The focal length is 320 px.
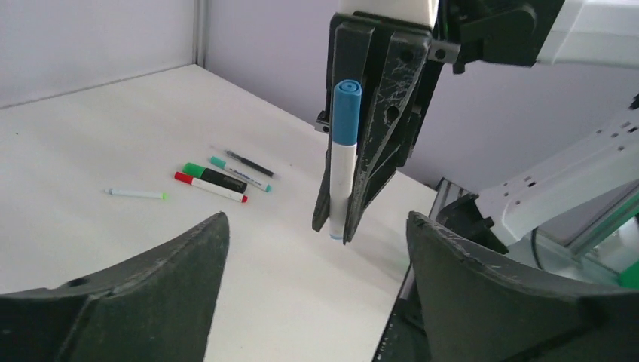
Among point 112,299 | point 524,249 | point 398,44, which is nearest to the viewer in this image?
point 112,299

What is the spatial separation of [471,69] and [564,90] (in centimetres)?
16.4

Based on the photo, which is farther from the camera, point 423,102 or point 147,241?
point 147,241

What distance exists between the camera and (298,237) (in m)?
0.500

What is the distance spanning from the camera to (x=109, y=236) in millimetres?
414

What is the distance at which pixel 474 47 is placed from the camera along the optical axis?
0.248m

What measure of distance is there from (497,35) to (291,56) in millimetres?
609

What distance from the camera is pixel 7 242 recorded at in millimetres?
374

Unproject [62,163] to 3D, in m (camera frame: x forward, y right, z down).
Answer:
(0.483, -0.389, -0.028)

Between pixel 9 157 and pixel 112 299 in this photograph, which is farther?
pixel 9 157

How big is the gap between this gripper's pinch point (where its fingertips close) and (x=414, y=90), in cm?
10.6

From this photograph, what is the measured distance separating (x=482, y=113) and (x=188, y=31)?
733 mm

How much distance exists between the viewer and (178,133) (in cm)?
61.3

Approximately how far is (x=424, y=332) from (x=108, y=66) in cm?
78.3

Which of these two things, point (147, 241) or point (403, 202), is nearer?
point (147, 241)

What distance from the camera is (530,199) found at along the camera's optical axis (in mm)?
376

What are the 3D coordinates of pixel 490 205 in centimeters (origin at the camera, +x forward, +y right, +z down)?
(41.0, 21.6, 3.0)

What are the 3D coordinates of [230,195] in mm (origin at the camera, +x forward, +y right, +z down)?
(520, -145, 22)

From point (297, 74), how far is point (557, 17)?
0.621 m

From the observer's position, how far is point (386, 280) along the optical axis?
1.587 feet

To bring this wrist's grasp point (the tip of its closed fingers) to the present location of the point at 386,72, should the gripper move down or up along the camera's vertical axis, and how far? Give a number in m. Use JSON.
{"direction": "up", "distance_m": 0.080}

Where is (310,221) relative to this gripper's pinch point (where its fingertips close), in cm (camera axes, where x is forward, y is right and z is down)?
(38.6, -1.7, 4.7)

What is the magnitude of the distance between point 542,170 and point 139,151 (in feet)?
1.969

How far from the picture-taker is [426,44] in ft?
0.572

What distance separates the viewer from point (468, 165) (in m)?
0.718

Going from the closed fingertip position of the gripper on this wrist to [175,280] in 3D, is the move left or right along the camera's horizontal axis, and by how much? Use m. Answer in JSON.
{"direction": "left", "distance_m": 0.041}

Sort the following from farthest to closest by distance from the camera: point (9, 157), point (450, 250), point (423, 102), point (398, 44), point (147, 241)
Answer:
point (9, 157) > point (147, 241) > point (423, 102) > point (398, 44) > point (450, 250)
